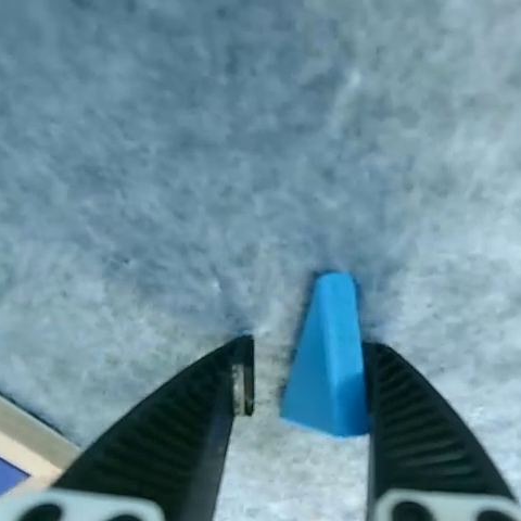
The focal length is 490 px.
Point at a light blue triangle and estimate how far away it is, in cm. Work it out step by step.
Position in the image: (325, 401)
Edges: (325, 275), (325, 432)
Apparent size = 432 - 275 = 157 px
Real size ≈ 3.3 cm
Distance = focal length · real size / apparent size = 490 · 3.3 / 157 = 10.3 cm
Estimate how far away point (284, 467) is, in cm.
14.3
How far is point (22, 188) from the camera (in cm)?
10.3
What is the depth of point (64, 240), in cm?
10.8
